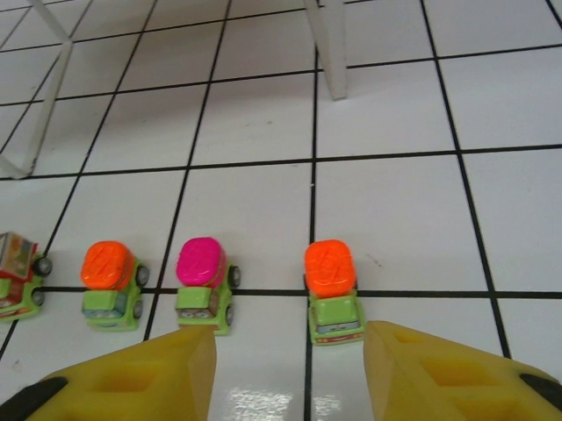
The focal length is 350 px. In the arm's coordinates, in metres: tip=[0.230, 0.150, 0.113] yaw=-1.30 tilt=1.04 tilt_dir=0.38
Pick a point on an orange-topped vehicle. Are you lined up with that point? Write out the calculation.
Orange-topped vehicle: at (336, 317)
Where the gripper would land if lowered straight down: (326, 386)
Gap right in the picture ≈ 0.010 m
Gap up in the picture ≈ 0.027 m
Picture right, in the arm's axes = (cos(yaw), sin(yaw)) = (cos(-1.30), sin(-1.30)) = (0.267, -0.964)
Picture up, in the arm's axes = (-sin(yaw), cos(yaw)) = (0.964, 0.267)
Move = gap right × picture right + gap up × picture up = 0.010 × (0.267, -0.964) + 0.027 × (0.964, 0.267) = (0.029, -0.002) m
Target = tip + move = (0.230, 0.150) + (0.029, -0.002) = (0.259, 0.148) m
Length of the move = √(0.029² + (-0.002)²) = 0.029 m
Lined up (within 0.02 m)? 0.029 ≥ 0.02, so no
